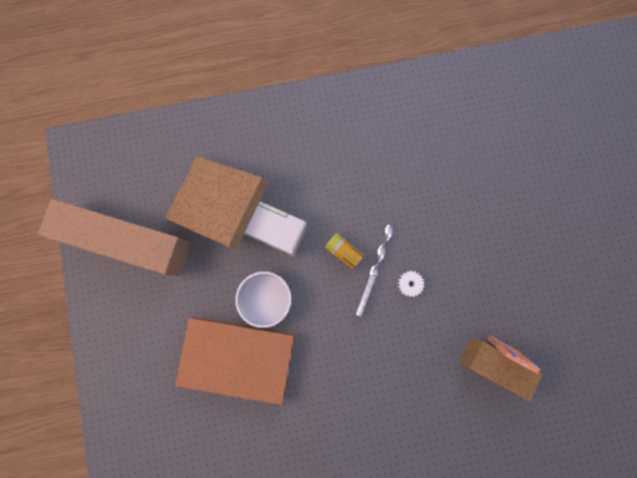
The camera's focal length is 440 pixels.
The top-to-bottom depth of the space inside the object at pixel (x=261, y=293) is 0.03 m.
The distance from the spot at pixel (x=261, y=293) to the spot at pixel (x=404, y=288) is 0.20 m.
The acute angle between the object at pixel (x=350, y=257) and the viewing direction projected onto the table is 50 degrees.
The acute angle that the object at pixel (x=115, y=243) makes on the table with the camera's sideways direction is 17 degrees.
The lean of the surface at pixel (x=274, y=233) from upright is 90 degrees.
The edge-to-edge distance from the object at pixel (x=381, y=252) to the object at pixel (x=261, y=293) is 0.09 m.
